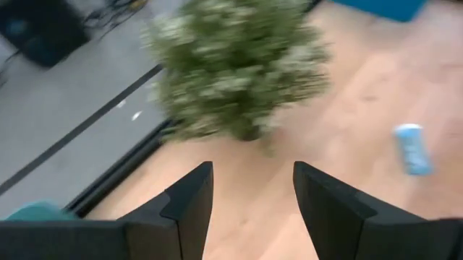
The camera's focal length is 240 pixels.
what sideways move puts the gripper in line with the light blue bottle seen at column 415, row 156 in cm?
right by 21.4
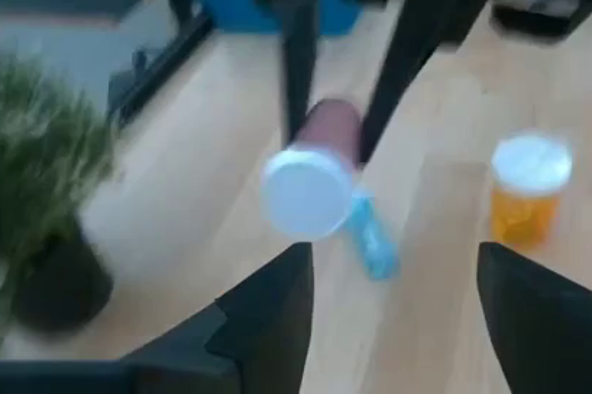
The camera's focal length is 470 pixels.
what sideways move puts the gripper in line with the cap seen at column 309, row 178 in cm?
left by 2.3
